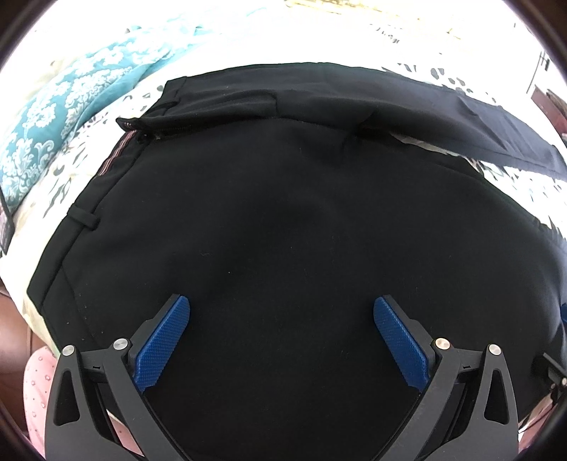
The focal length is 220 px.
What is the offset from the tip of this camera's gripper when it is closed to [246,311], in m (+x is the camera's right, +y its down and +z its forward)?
(-0.016, 0.002, -0.031)

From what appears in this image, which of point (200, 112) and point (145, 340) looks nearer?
point (145, 340)

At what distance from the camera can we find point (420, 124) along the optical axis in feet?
0.468

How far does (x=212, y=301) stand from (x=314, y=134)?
122 mm

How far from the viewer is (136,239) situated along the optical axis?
114 millimetres

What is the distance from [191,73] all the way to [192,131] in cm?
24.2

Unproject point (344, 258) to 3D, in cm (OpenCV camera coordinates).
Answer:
(3.3, 1.2, 10.8)

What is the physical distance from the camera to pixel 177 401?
0.256 feet

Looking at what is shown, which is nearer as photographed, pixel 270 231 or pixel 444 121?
pixel 270 231

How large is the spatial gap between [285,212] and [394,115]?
0.128 m

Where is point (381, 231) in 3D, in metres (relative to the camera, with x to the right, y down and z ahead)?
(0.057, -0.002, 0.113)

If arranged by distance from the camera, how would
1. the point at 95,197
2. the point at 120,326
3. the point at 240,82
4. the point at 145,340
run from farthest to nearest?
the point at 240,82 → the point at 95,197 → the point at 120,326 → the point at 145,340

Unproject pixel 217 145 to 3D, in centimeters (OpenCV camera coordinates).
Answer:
(-4.4, -6.2, 13.7)

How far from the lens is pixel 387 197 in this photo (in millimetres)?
122

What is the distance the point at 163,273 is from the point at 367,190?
0.423 feet

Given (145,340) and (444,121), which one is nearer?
(145,340)

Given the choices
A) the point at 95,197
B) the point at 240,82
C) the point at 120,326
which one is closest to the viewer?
the point at 120,326

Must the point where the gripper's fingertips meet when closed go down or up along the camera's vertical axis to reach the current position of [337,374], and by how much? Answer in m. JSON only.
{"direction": "down", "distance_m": 0.032}

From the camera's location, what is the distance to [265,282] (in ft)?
0.343

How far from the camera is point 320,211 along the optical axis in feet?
0.382

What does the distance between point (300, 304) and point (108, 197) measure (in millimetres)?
164

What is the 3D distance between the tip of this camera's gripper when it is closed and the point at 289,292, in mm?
29

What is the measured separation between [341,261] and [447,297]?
0.070 meters

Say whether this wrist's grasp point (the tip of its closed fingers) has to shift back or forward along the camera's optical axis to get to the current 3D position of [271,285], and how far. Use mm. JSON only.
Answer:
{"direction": "back", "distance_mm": 27}

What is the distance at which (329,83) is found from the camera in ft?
0.670

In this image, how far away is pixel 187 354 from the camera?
90 millimetres

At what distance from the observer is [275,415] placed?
77 mm
